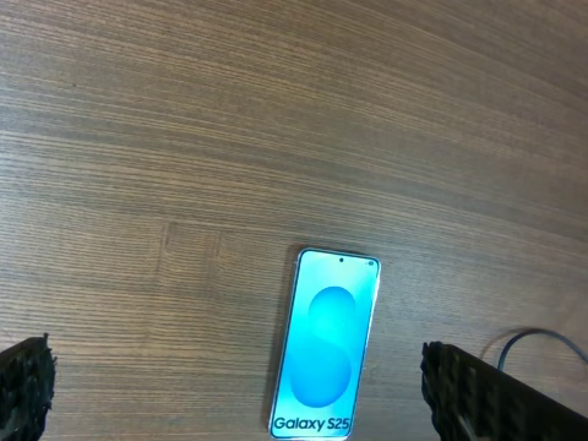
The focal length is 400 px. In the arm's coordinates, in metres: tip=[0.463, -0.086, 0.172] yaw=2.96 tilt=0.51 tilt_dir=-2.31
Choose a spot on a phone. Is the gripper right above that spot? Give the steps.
Phone: pixel (336, 277)
Spot straight below the gripper: (168, 261)
Gap right in the image ≈ 0.126 m
Gap up in the image ≈ -0.016 m
Image right, in the arm's axes = (cos(yaw), sin(yaw)) = (cos(2.96), sin(2.96)) = (-0.984, 0.181)
Image up, in the arm's axes = (-sin(yaw), cos(yaw)) = (-0.181, -0.984)
Move = gap right · image right + gap up · image up = 0.126 · (-0.984, 0.181) + (-0.016) · (-0.181, -0.984) = (-0.121, 0.039) m
Goal = tip + move = (0.463, -0.086) + (-0.121, 0.039) = (0.342, -0.047) m
Length of the move = √((-0.121)² + 0.039²) = 0.127 m
Lined up (within 0.02 m)? 0.127 ≥ 0.02, so no
